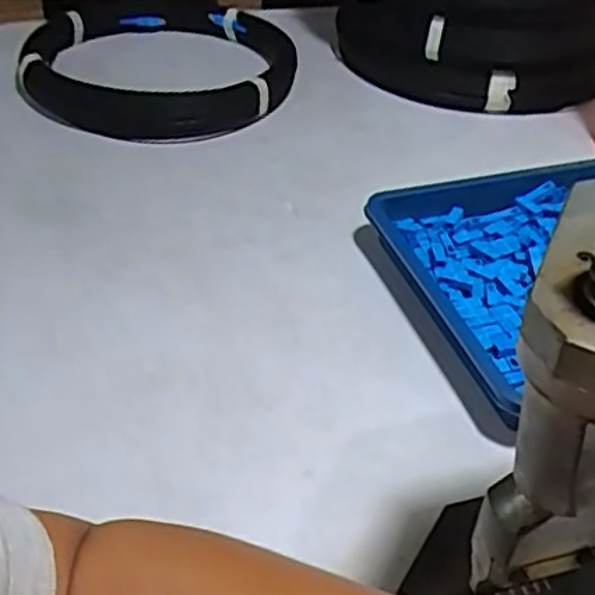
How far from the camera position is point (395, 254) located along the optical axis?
602mm

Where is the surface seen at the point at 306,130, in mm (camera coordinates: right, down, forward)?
(9, -165, 785)

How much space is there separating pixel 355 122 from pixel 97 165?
271mm

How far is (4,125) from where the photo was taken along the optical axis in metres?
0.721

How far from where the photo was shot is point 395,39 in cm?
78.5

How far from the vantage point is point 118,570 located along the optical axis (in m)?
0.285

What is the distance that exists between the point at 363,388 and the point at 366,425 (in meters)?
0.030

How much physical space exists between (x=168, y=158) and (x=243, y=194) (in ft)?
0.312

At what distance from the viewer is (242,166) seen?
2.281ft

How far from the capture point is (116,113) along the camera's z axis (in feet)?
2.398

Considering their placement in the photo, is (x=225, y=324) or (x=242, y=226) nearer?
(x=225, y=324)

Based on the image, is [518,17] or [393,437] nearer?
[393,437]

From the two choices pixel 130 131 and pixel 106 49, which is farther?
pixel 106 49

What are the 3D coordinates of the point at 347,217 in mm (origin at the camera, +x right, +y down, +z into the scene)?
(41, -67, 659)

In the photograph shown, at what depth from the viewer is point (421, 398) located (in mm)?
514

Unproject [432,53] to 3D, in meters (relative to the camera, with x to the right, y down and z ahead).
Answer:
(0.131, -0.237, 0.774)

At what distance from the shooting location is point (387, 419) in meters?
0.495

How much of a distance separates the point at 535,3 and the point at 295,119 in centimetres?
24.8

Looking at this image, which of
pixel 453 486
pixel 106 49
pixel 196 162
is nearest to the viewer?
pixel 453 486

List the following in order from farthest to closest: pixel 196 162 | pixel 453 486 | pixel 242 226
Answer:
pixel 196 162 → pixel 242 226 → pixel 453 486

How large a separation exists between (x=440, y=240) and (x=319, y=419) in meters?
0.201

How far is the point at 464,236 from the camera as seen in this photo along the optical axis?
0.626 meters

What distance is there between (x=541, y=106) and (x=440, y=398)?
423 millimetres
